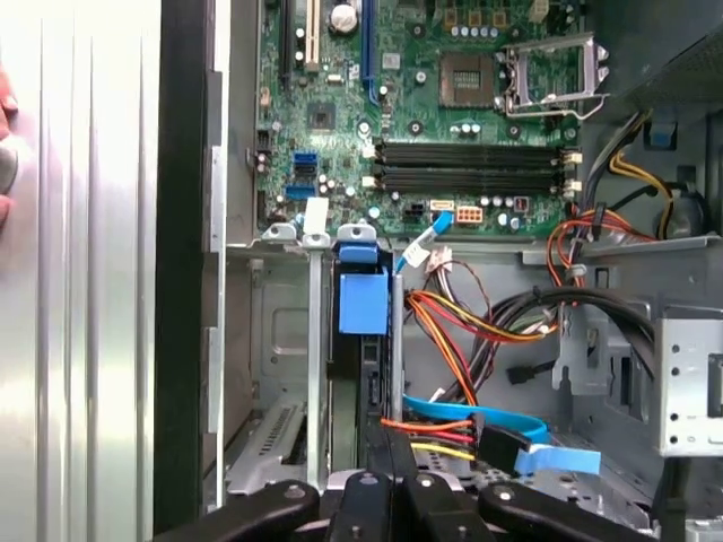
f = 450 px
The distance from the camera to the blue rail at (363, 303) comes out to 20 cm.
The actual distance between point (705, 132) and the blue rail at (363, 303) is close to 34 cm.
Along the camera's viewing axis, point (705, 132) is 35 cm out.
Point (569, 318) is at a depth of 30 cm.
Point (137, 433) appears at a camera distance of 36 cm.
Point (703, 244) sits 21 cm from the camera.
